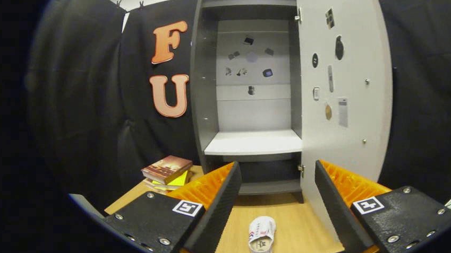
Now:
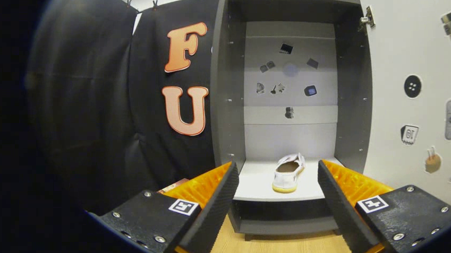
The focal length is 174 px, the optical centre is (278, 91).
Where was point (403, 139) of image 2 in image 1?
[314, 98]
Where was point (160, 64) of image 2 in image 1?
[147, 57]
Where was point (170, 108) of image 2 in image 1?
[156, 94]
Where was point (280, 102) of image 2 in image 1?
[244, 82]
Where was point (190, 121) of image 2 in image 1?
[174, 104]
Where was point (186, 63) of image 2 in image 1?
[169, 55]
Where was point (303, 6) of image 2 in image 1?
[256, 9]
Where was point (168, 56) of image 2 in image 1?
[154, 50]
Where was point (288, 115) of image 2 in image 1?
[250, 93]
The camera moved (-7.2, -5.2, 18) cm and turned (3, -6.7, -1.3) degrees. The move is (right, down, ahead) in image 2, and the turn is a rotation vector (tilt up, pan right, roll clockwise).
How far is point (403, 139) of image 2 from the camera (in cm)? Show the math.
Same point in image 1: (314, 98)
Lens distortion: too large to triangulate
Estimated depth ≈ 22.6 cm
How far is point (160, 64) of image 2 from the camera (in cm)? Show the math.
Same point in image 1: (147, 57)
Lens distortion: too large to triangulate
Estimated depth ≈ 83.7 cm
